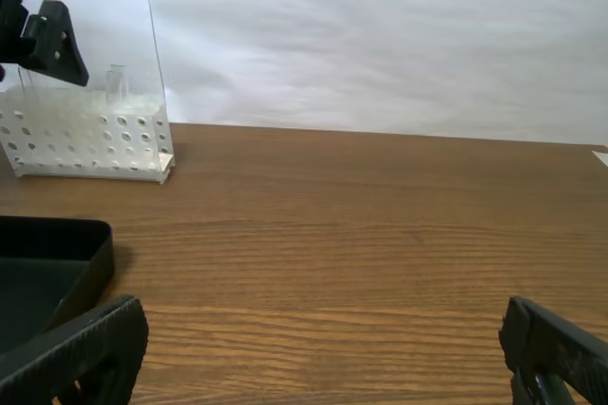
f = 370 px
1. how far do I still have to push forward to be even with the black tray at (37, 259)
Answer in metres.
roughly 0.194 m
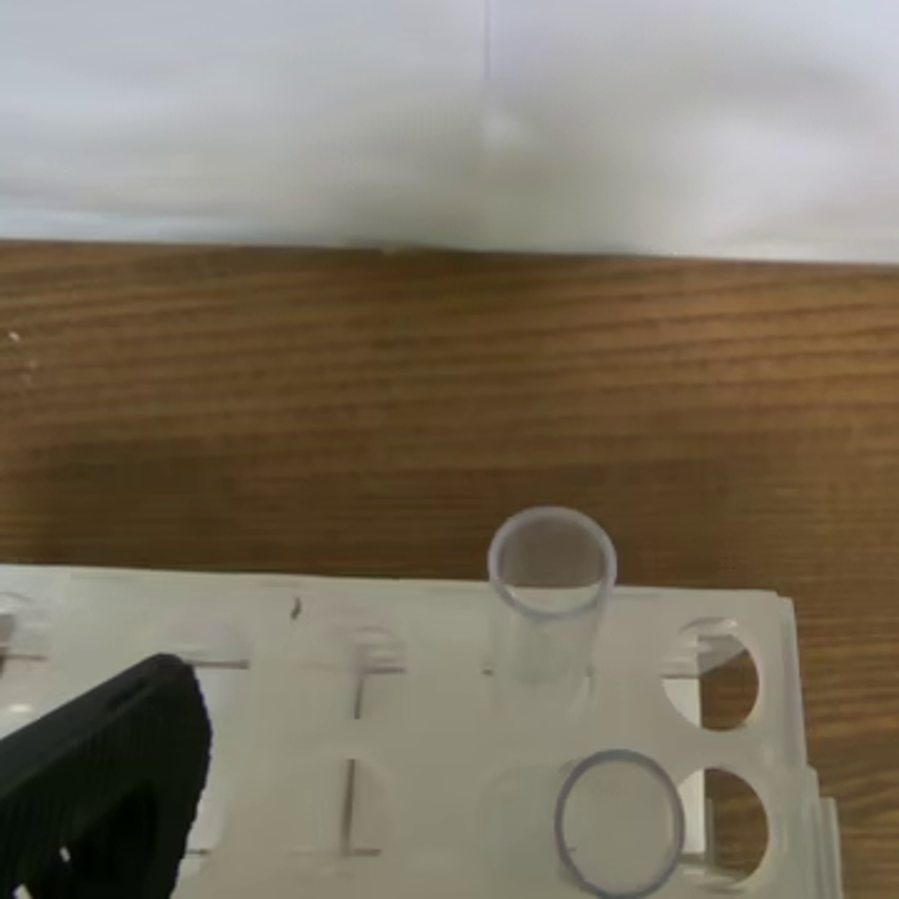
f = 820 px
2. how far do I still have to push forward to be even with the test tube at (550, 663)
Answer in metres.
roughly 0.034 m
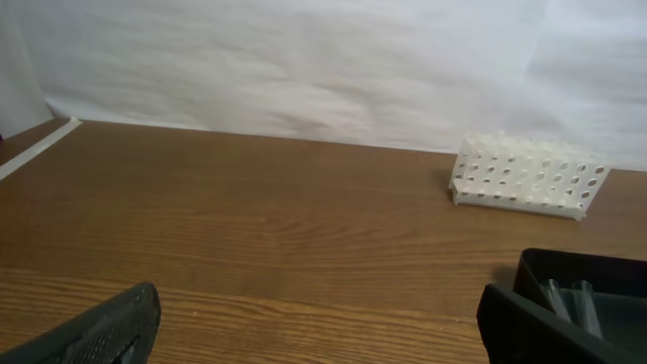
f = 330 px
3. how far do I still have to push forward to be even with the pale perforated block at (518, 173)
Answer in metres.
roughly 0.348 m
